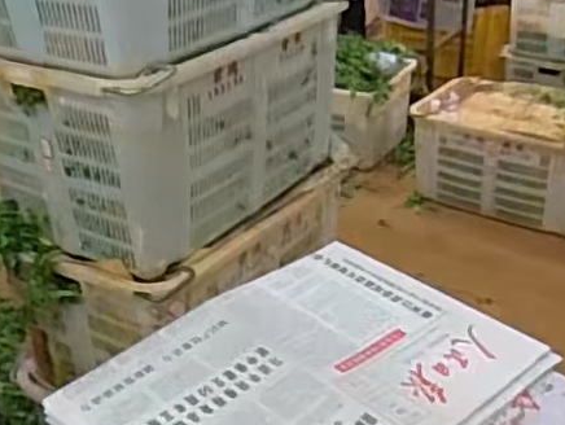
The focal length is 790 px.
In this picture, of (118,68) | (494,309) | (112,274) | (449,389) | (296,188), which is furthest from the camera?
(494,309)

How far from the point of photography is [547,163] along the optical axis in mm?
2839

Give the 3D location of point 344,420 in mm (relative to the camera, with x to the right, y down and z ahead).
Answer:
(50, 173, 670)

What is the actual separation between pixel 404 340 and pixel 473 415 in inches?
4.26

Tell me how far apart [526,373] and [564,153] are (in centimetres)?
221.6

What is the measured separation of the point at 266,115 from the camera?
1458 millimetres

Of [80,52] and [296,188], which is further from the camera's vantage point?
[296,188]

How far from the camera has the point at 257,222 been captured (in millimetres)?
1509

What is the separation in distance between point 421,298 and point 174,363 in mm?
276

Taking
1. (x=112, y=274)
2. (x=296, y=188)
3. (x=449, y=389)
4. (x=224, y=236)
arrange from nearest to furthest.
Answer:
(x=449, y=389) < (x=112, y=274) < (x=224, y=236) < (x=296, y=188)

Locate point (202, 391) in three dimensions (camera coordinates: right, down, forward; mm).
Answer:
(-72, 159, 701)

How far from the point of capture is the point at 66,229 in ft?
4.464

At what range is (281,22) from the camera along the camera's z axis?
1.438 m

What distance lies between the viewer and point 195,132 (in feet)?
4.184

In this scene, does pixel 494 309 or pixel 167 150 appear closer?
pixel 167 150

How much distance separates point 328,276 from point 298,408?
0.210m

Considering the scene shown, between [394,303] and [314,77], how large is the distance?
2.727 ft

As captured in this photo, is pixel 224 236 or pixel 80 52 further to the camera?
pixel 224 236

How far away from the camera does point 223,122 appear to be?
1.344 metres

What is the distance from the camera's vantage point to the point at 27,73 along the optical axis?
1.209 m

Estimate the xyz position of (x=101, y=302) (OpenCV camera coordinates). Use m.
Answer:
(-0.313, 0.155, 1.352)

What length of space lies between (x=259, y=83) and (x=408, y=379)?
2.639 ft

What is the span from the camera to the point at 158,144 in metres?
1.220
